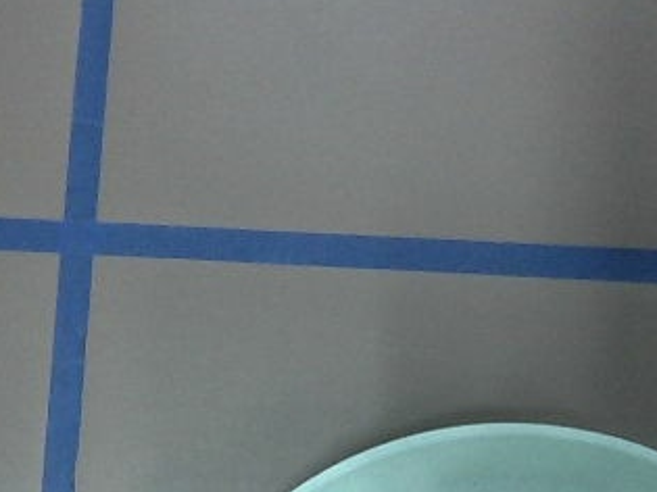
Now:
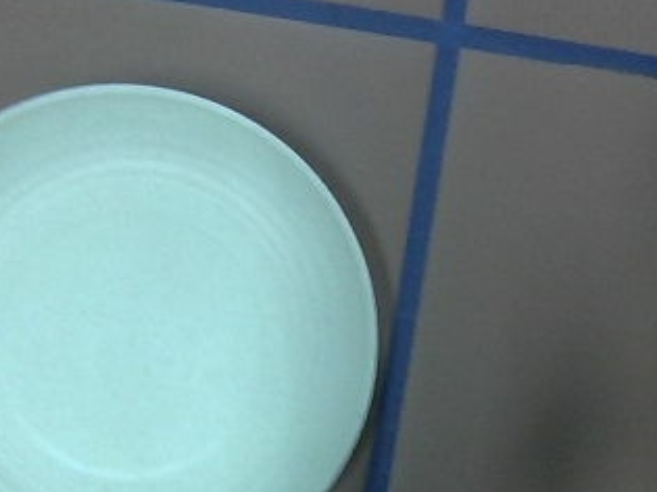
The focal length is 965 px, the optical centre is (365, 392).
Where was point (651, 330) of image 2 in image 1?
out of view
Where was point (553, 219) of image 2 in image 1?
out of view
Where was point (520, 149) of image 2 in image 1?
out of view
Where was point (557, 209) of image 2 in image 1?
out of view
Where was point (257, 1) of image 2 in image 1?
[632, 265]
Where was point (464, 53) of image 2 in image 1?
out of view
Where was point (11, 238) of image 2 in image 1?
out of view
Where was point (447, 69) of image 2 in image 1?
out of view
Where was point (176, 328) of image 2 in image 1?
out of view
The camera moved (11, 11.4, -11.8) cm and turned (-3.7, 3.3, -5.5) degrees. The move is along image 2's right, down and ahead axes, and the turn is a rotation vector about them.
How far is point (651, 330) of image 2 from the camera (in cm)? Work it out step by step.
Same point in image 1: out of view, so can't triangulate
Estimated depth ≈ 40.4 cm
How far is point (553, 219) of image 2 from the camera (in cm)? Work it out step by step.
Same point in image 1: out of view, so can't triangulate
Estimated depth ≈ 40.3 cm
